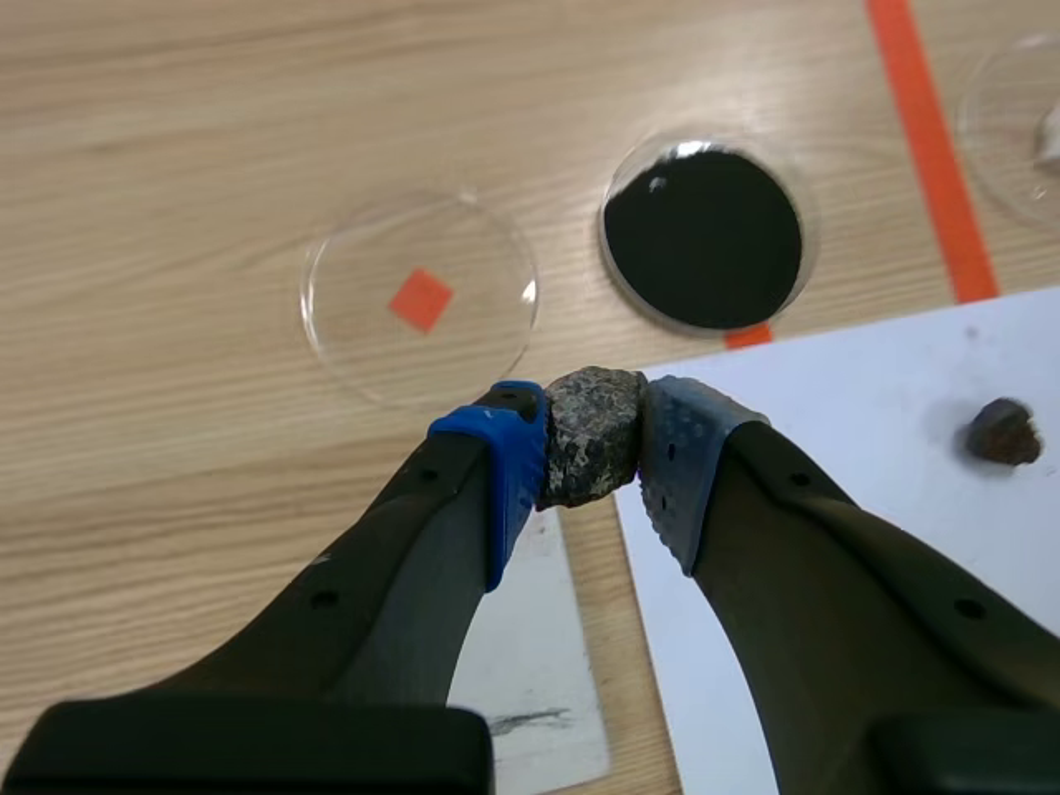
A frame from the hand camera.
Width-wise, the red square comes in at 0.7 in.
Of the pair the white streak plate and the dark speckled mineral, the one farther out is the white streak plate.
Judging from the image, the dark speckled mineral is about 1.2 in long.
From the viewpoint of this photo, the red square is 9.9 in away.
